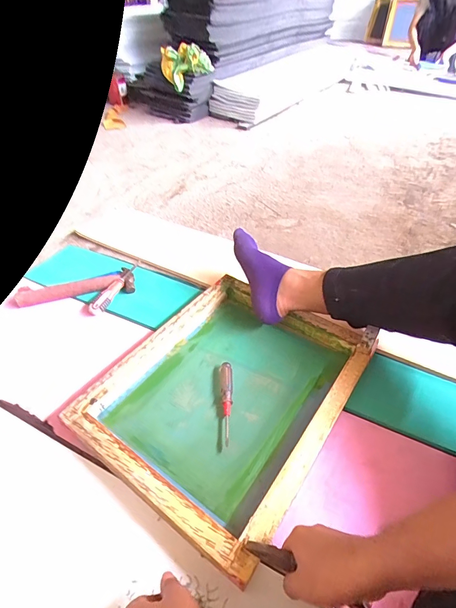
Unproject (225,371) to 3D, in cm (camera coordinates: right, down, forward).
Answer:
(-0.4, 12.5, 67.3)

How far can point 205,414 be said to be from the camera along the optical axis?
629 mm

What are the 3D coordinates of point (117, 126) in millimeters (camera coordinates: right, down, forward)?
(-483, -779, 1581)

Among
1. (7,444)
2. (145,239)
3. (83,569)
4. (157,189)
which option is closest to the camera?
(83,569)

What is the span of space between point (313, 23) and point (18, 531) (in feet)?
8.33

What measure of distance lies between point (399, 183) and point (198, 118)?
0.95 metres

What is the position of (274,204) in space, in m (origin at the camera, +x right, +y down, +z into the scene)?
(0.151, -0.324, 1.175)

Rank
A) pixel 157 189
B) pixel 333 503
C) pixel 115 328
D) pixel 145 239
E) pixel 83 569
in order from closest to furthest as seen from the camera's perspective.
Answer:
pixel 83 569
pixel 333 503
pixel 115 328
pixel 145 239
pixel 157 189

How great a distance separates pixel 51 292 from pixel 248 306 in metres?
0.44

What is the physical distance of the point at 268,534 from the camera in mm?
470

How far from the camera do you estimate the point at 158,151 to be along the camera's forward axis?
145.9 centimetres

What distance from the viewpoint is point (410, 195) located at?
3.835 feet

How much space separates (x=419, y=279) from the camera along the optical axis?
54.9 centimetres

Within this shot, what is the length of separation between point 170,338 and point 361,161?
1119 mm

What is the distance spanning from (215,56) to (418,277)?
151.9 centimetres

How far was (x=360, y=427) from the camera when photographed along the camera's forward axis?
0.61 metres

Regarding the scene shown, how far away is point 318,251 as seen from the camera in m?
0.99

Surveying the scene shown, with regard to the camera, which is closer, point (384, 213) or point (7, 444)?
point (7, 444)

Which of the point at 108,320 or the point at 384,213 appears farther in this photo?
the point at 384,213

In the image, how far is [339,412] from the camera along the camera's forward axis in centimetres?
60.0

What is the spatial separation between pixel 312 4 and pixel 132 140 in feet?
3.87

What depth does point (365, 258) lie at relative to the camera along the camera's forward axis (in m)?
0.98

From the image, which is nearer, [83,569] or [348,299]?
[83,569]
